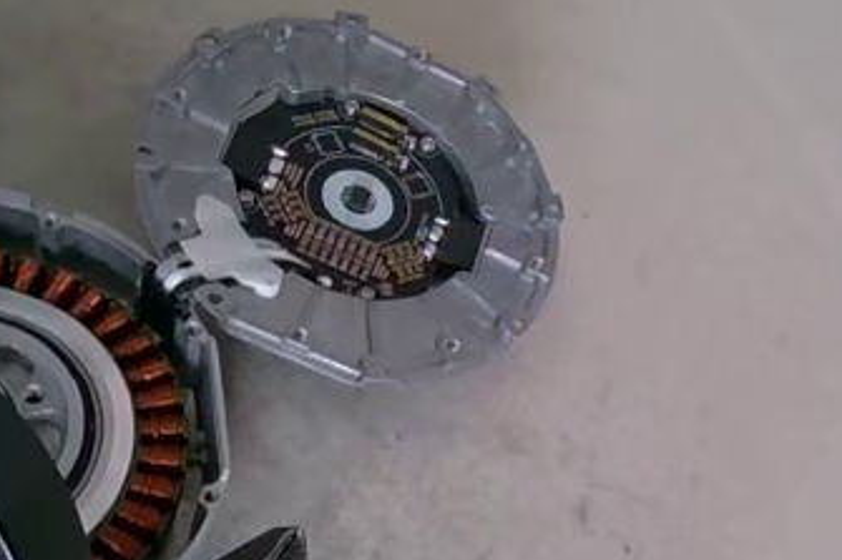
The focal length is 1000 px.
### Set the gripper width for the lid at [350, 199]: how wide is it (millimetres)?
approximately 89 mm

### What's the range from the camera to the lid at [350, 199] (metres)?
approximately 0.211 m

